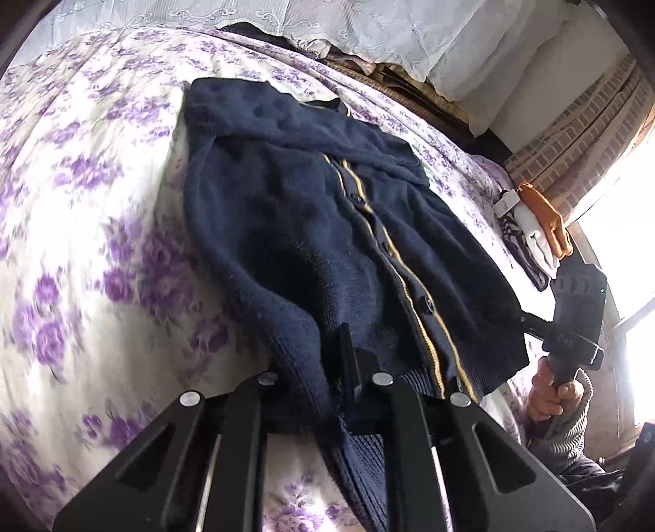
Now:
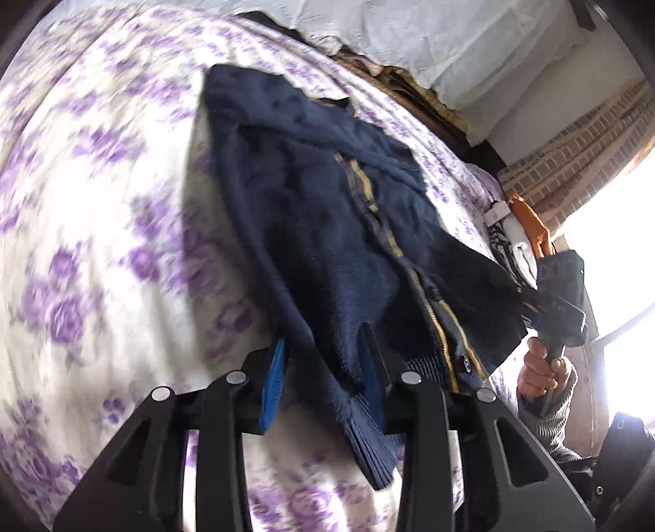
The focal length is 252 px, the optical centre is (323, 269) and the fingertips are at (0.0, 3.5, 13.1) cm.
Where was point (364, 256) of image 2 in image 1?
[354, 260]
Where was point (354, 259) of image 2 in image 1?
[343, 264]
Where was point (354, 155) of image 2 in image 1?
[344, 155]
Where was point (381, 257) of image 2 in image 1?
[373, 261]
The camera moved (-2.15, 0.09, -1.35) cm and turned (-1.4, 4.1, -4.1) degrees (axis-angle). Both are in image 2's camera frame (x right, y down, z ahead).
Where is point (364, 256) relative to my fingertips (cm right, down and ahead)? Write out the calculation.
In image 1: (354, 260)
Lens distortion: small
With the camera's turn undone = (354, 260) rotated by (1.4, -4.1, 4.1) degrees = (337, 255)
Parallax in x = 337 - 364 = -27 px
Pixels from centre = 337 - 323 = 14 px
Depth = (focal length · move right - pixels from centre · move ahead) / parallax = (252 · (-2.15) - 14 · (-1.35)) / (-27) = (-541.8 - (-18.9)) / (-27) = -522.9 / (-27) = 19.4 cm
Right of the camera = (x - centre x) · depth / focal length = (364 - 323) · 19.4 / 252 = 3.2 cm
Down from the camera = (y - centre y) · depth / focal length = (256 - 269) · 19.4 / 252 = -1.0 cm
From the fingertips = (right, down, depth) - fingertips = (3.2, -1.0, 19.4) - (0.0, 3.5, 13.1) = (3.2, -4.5, 6.3) cm
Is that point where the fingertips would close? no
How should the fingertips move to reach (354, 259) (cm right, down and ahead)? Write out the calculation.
In image 1: (343, 264)
Lens distortion: small
With the camera's turn undone = (343, 264) rotated by (1.4, -4.1, 4.1) degrees = (325, 259)
Parallax in x = 325 - 354 = -29 px
Pixels from centre = 325 - 323 = 2 px
Depth = (focal length · move right - pixels from centre · move ahead) / parallax = (252 · (-2.15) - 2 · (-1.35)) / (-29) = (-541.8 - (-2.7)) / (-29) = -539.1 / (-29) = 18.6 cm
Right of the camera = (x - centre x) · depth / focal length = (354 - 323) · 18.6 / 252 = 2.3 cm
Down from the camera = (y - centre y) · depth / focal length = (259 - 269) · 18.6 / 252 = -0.7 cm
From the fingertips = (right, down, depth) - fingertips = (2.3, -0.7, 18.6) - (0.0, 3.5, 13.1) = (2.3, -4.2, 5.5) cm
Is that point where the fingertips would close? no
